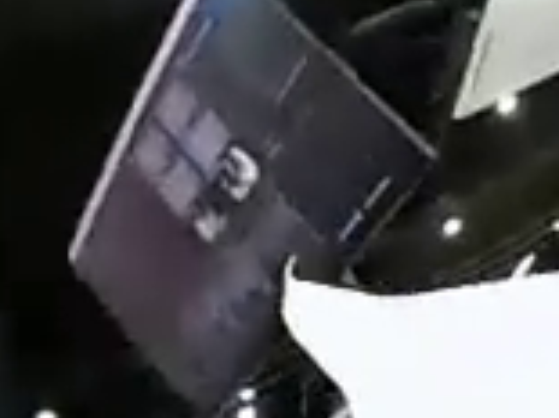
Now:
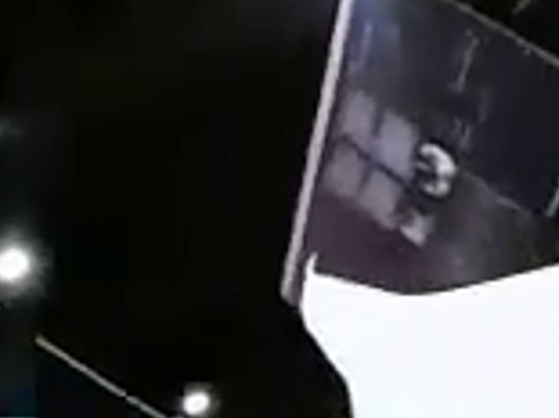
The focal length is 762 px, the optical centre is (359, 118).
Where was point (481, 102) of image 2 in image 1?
[299, 117]
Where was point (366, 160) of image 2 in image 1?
[174, 149]
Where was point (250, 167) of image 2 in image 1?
[62, 122]
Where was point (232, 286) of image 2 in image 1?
[21, 236]
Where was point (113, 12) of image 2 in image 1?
out of view
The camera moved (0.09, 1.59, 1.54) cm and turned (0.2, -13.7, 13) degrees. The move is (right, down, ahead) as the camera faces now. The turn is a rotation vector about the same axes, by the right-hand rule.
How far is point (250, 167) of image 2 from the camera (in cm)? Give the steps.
Match in image 1: (62, 122)
Lens distortion: too large to triangulate
Depth ≈ 299.7 cm
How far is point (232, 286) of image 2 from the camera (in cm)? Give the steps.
Match in image 1: (21, 236)
Lens distortion: too large to triangulate
Depth ≈ 335.4 cm
